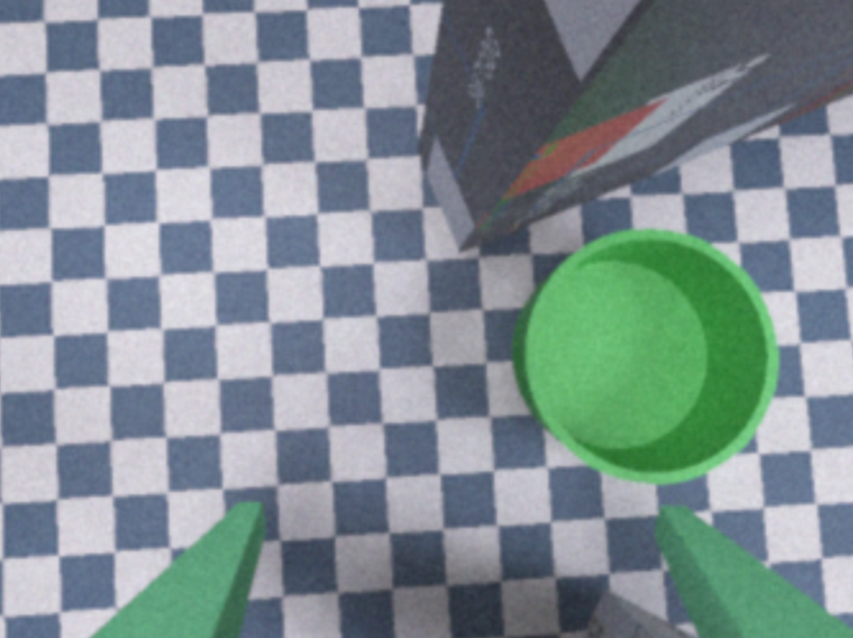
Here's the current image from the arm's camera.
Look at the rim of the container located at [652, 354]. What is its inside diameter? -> 0.053 metres
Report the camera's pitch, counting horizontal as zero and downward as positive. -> 85°
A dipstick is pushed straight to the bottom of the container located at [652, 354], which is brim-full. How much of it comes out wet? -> 0.026 metres
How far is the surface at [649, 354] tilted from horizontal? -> 0°
